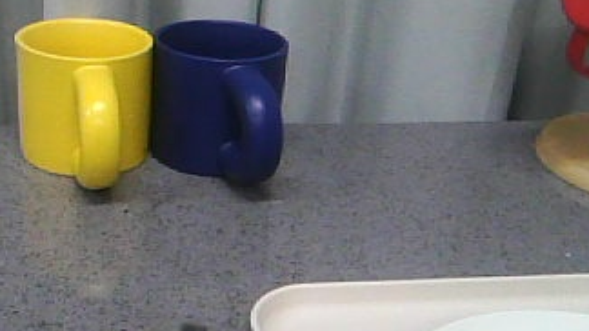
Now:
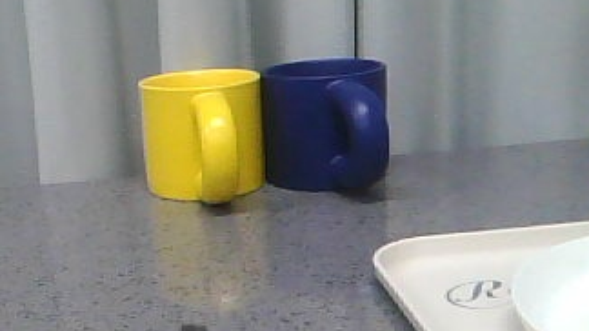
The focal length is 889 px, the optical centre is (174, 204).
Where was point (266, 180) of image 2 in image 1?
[149, 154]
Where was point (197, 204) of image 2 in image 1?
[71, 183]
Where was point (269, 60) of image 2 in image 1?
[166, 16]
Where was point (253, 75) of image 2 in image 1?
[145, 40]
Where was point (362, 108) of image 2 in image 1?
[258, 103]
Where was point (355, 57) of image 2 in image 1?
[257, 21]
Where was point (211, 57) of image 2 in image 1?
[101, 6]
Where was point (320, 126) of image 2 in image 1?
[212, 111]
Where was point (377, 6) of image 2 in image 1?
out of view
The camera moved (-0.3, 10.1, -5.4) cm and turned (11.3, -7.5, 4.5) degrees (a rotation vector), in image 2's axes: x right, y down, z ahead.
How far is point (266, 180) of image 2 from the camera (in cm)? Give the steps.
Match in image 1: (149, 154)
Lens distortion: small
Without the rotation = (149, 154) rotated by (-11.3, 7.5, -4.5) degrees = (269, 328)
Disparity in y = 328 - 180 = 148 px
Pixels from centre = 328 - 204 = 124 px
Depth = (focal length * move down - pixels from centre * move ahead) / disparity = (889 * 10.1 - 124 * (-5.4)) / 148 = (8978.9 - (-669.6)) / 148 = 9648.5 / 148 = 65.2 cm
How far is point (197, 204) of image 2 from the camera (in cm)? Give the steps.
Match in image 1: (71, 183)
Lens distortion: small
Without the rotation = (71, 183) rotated by (-11.3, 7.5, -4.5) degrees = (193, 363)
Disparity in y = 363 - 204 = 159 px
Pixels from centre = 363 - 204 = 159 px
Depth = (focal length * move down - pixels from centre * move ahead) / disparity = (889 * 10.1 - 159 * (-5.4)) / 159 = (8978.9 - (-858.6)) / 159 = 9837.5 / 159 = 61.9 cm
